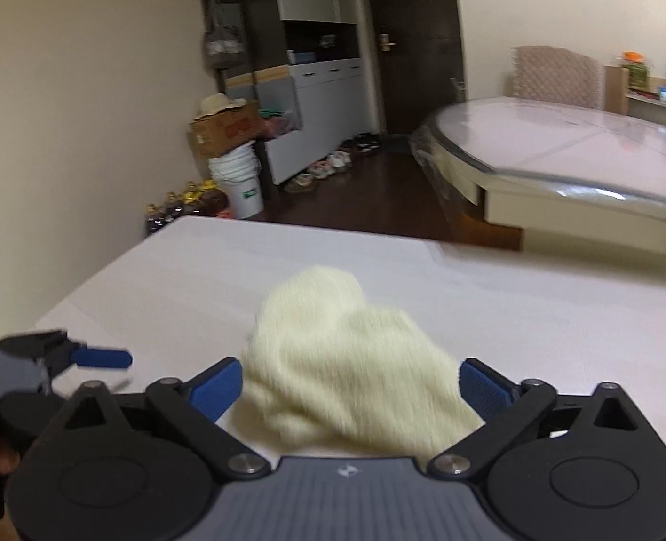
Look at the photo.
> Need to know the nearer one: the crumpled towel @ 348,376 or pixel 523,266. Use a full sentence.
Between the crumpled towel @ 348,376 and pixel 523,266, the one closer to the camera is the crumpled towel @ 348,376.
> Determine the additional camera distance of pixel 170,158 over pixel 210,237. I need it in inches. Use a full sentence.
The front-to-back separation from pixel 210,237 back to pixel 170,158 is 54.1 inches.
> Work out how far pixel 199,147 is from the camera's viewpoint. I need it in inches. Use a full sentence.
From the lens, pixel 199,147 is about 77.2 inches away.
